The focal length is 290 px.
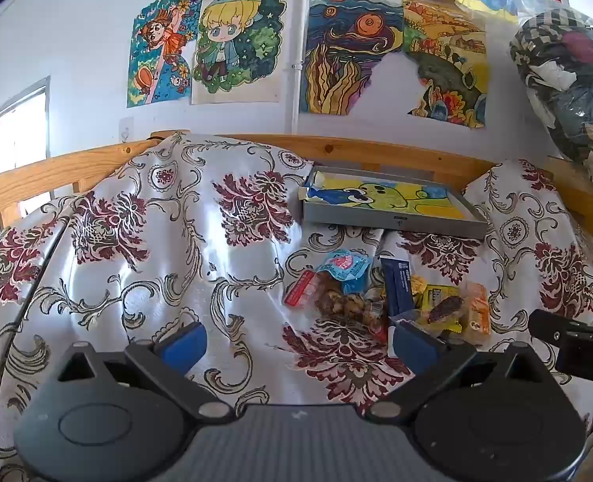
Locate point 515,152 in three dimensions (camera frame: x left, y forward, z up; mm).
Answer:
(-654, 665, 275)

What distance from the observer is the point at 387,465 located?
40mm

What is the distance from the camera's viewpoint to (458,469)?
3.4 centimetres

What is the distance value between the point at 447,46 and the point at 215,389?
907mm

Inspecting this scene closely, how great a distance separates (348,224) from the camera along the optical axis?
49.9 centimetres

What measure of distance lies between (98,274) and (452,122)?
0.84 m

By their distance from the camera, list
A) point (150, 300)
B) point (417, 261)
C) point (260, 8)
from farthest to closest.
point (260, 8) > point (417, 261) > point (150, 300)

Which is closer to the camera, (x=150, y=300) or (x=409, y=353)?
(x=409, y=353)

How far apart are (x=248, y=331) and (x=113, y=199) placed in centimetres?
29.1

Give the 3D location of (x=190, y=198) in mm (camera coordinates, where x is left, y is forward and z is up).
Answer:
(161, 421, 66)

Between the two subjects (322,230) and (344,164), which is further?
(344,164)

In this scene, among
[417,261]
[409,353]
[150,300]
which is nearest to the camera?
[409,353]

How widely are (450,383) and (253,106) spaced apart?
2.590 ft

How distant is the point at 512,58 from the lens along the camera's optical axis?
0.46m

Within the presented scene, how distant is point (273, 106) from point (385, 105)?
29.8cm

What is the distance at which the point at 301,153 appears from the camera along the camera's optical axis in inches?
27.32

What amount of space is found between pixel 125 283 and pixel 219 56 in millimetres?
686

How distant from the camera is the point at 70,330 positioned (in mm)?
193

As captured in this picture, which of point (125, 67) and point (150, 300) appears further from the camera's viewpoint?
point (125, 67)

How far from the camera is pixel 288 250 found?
47.5 cm

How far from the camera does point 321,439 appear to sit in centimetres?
4.9

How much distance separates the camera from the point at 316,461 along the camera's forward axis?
0.140 ft

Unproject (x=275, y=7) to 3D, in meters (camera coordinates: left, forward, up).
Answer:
(0.061, 0.614, 0.645)
